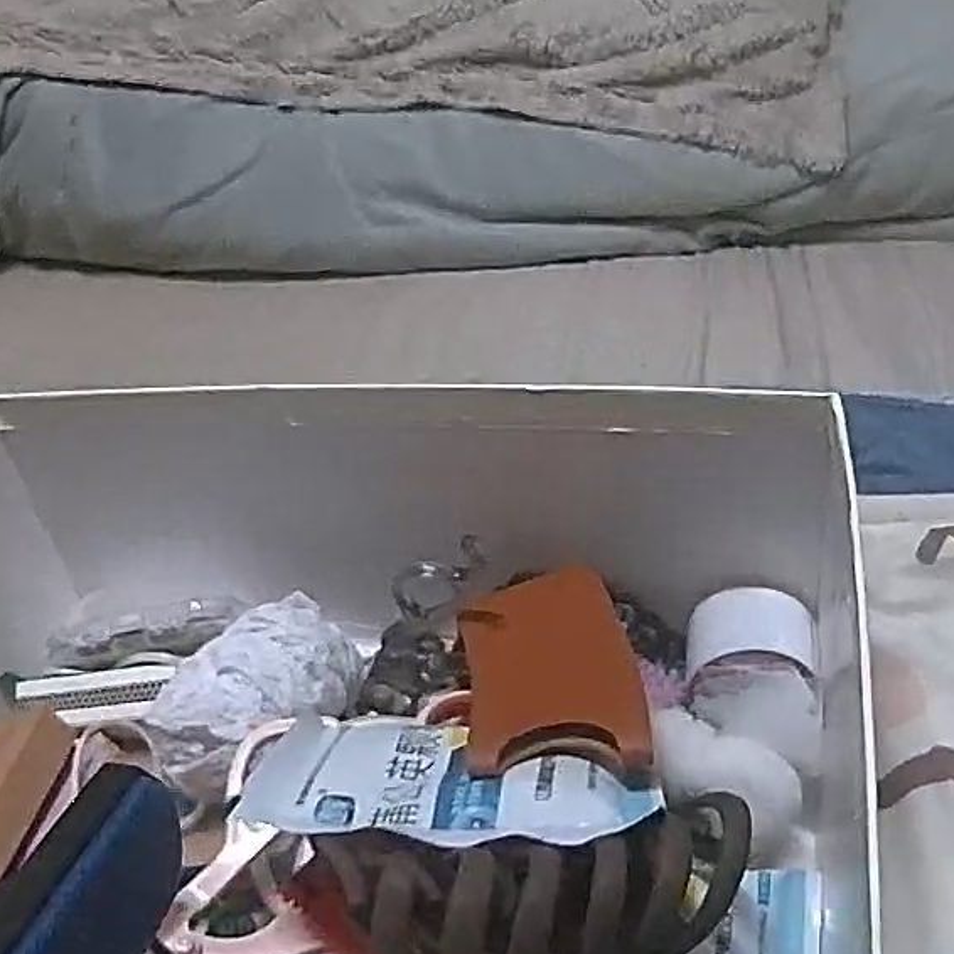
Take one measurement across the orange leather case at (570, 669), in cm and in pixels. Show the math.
Real size ≈ 4.6 cm
Edges: (468, 679), (637, 663)
Size in pixels = √((637 - 468)² + (679 - 663)²) = 170 px
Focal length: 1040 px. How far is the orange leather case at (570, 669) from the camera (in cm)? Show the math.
Distance = focal length · real size / size in pixels = 1040 · 4.6 / 170 = 28.1 cm
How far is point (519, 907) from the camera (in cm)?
19.8
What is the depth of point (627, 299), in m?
0.61
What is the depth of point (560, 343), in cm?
57.6
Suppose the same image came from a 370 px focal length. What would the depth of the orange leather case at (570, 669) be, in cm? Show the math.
Distance = focal length · real size / size in pixels = 370 · 4.6 / 170 = 10.0 cm
